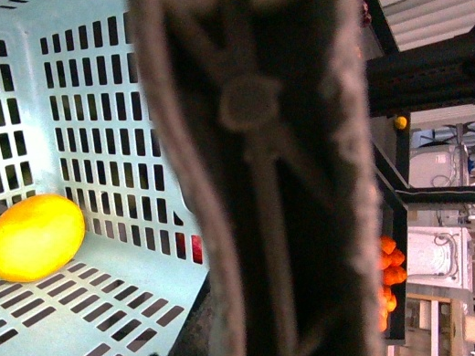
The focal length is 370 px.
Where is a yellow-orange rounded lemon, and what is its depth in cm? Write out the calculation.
Position in the image: (34, 236)
Opposite edges: (9, 208), (57, 270)
Apparent size = √((57 − 9)² + (270 − 208)²) = 78 px
Real size ≈ 6.5 cm
Depth = focal length × real size / apparent size = 370 × 6.5 / 78 = 30.8 cm
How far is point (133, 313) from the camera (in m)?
0.27
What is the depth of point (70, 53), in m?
0.28
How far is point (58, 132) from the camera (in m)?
0.32
